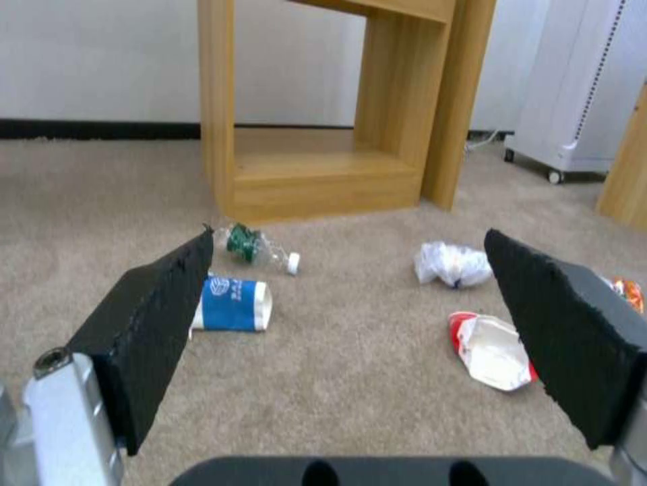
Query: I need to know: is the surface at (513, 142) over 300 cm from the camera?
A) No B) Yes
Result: A
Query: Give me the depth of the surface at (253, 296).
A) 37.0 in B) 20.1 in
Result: B
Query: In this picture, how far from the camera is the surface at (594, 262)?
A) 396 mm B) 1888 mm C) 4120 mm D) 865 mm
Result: D
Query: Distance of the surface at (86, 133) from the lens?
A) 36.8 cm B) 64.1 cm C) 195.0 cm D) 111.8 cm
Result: D
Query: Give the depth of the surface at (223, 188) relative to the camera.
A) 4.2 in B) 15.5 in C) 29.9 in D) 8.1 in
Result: C
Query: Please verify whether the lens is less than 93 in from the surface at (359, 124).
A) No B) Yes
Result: B
